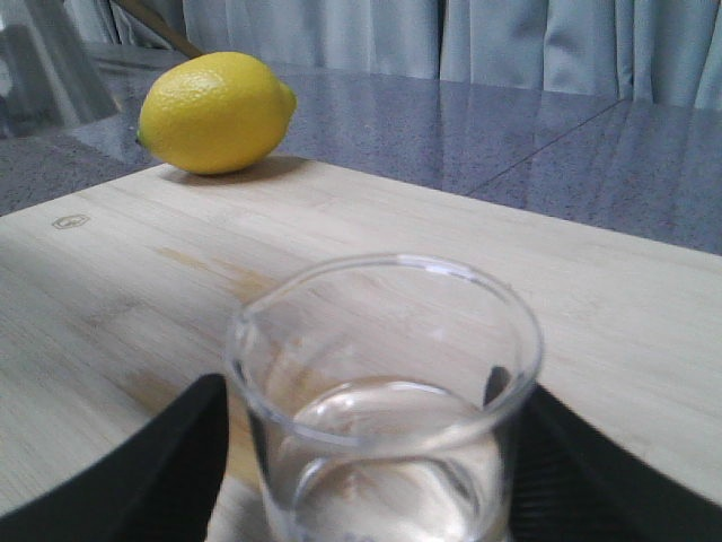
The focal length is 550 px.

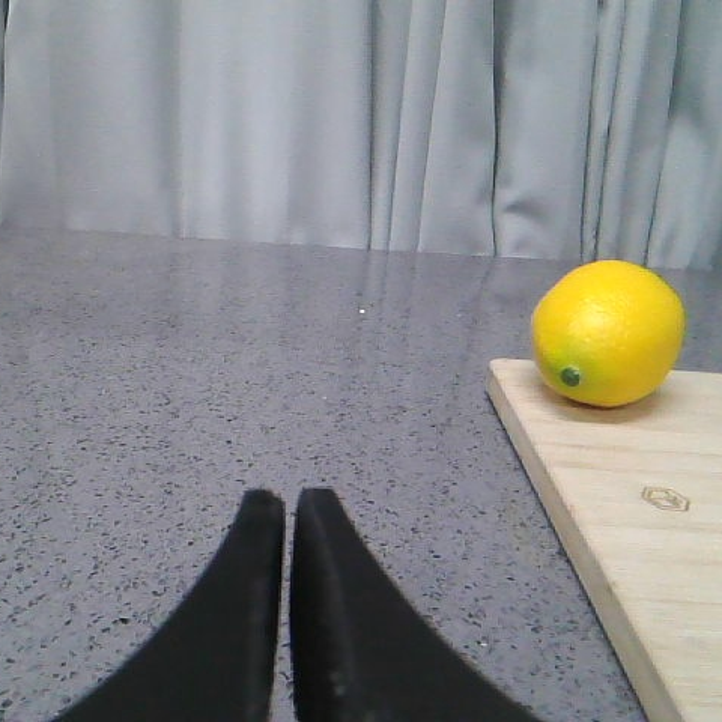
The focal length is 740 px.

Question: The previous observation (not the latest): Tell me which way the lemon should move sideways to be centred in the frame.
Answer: right

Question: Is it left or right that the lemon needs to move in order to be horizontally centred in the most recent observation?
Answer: left

